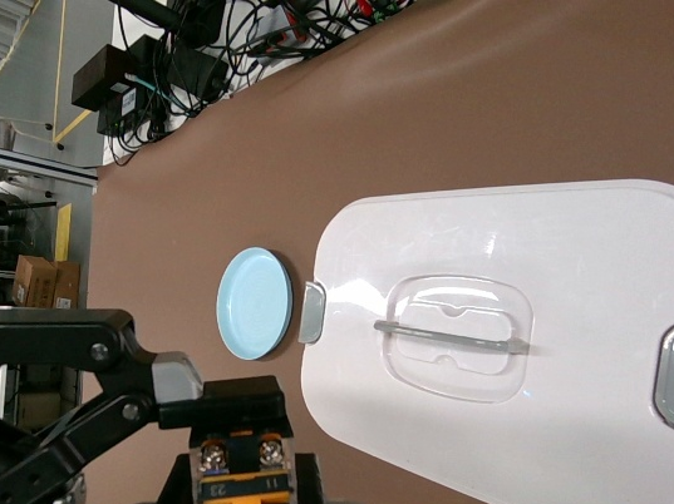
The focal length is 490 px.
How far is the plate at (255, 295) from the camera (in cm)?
80.1
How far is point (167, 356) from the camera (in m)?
0.15
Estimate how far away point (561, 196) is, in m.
0.33
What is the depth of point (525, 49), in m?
0.51
